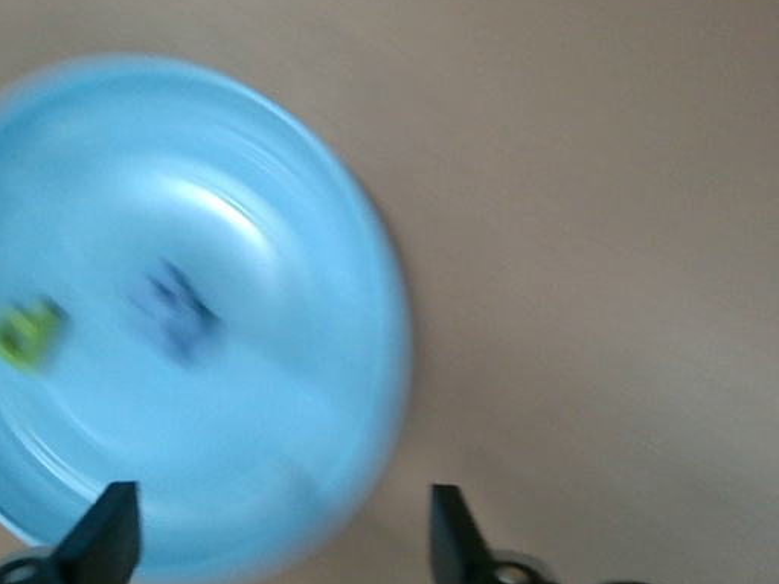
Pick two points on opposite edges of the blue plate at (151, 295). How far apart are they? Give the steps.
True size ≈ 18.5 cm
Edge pixels: (75, 518), (249, 90)
Size in the image = √((249 − 75)² + (518 − 90)²) = 462 px
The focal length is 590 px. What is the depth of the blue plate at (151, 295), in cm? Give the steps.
Distance from the camera = focal length × true size / size in the image = 590 × 18.5 / 462 = 23.6 cm
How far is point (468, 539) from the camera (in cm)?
12.4
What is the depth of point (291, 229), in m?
0.225
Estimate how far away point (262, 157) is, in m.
0.219
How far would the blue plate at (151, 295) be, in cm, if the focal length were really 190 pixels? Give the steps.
Distance from the camera = focal length × true size / size in the image = 190 × 18.5 / 462 = 7.6 cm
